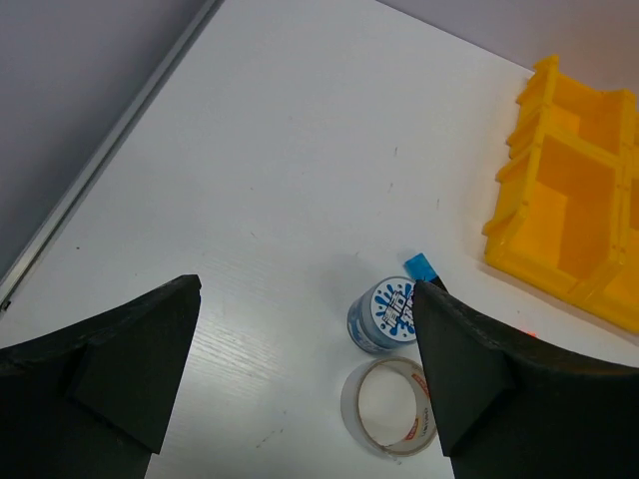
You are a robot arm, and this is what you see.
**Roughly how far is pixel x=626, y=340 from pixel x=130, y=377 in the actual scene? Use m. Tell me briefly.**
The distance from pixel x=626, y=340 to pixel x=130, y=377 is 0.58 m.

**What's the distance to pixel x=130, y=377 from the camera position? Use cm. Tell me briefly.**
From the viewpoint of this photo, pixel x=130, y=377 is 10 cm away.

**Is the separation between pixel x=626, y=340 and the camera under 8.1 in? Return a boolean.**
False

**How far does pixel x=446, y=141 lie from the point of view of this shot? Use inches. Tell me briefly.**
In camera coordinates, pixel x=446, y=141 has a depth of 21 in.

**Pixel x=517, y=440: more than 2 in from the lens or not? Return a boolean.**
True

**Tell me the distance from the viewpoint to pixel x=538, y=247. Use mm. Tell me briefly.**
The camera is separated from pixel x=538, y=247 by 499 mm.

